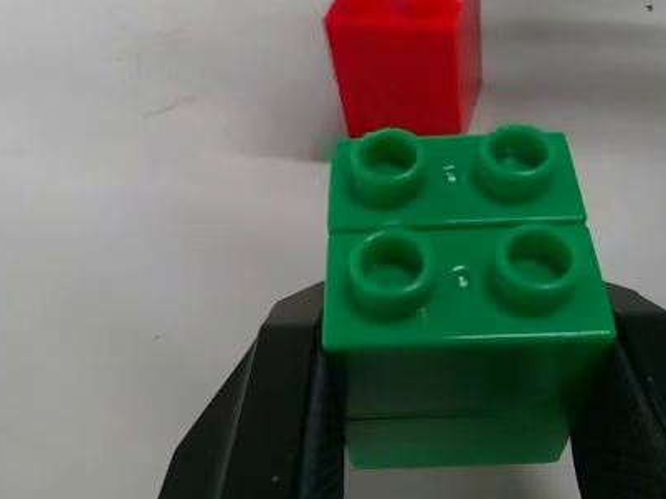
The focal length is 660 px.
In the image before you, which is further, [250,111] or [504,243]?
[250,111]

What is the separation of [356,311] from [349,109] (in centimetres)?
9.3

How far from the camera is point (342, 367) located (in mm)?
76

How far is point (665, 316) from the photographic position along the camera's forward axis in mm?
75

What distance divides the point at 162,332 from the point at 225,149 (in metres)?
0.058

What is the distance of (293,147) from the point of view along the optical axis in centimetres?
17.2

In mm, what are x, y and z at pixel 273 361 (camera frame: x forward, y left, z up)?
(75, 7, -13)

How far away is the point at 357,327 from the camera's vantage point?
74 mm

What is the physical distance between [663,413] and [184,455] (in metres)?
0.048

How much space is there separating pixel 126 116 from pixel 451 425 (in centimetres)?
14.4

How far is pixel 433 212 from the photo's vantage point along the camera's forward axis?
0.084m

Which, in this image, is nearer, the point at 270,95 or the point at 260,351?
the point at 260,351

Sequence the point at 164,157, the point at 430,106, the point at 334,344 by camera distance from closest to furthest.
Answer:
the point at 334,344, the point at 430,106, the point at 164,157

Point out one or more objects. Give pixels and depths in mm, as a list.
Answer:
- green cube (456, 283): 77 mm
- red cube (409, 32): 139 mm

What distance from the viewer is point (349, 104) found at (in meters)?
0.158

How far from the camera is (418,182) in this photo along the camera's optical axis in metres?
0.085

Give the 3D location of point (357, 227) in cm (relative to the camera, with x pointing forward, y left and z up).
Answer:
(8.4, -0.3, 0.3)

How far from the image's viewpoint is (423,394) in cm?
8.0
